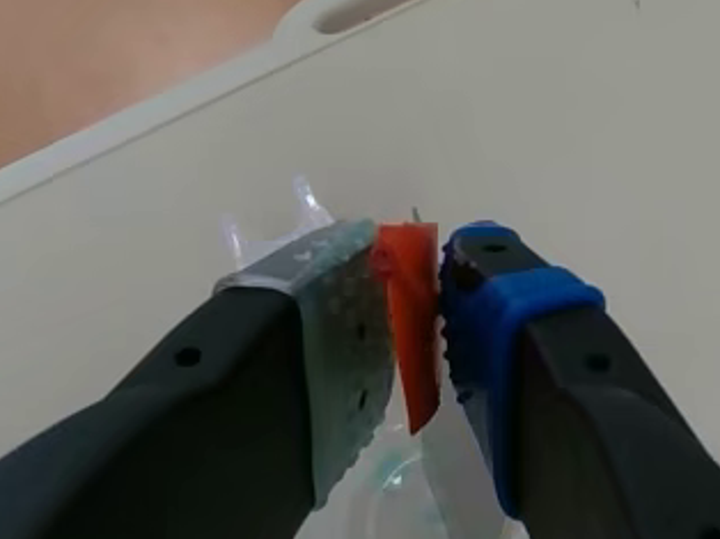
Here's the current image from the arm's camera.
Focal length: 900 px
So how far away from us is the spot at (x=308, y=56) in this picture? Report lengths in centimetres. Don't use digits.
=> Thirty-eight centimetres
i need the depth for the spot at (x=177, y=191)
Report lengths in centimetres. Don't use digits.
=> Thirty-six centimetres
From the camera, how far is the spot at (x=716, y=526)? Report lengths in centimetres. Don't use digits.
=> Six centimetres
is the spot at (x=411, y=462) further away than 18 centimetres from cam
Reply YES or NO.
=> YES
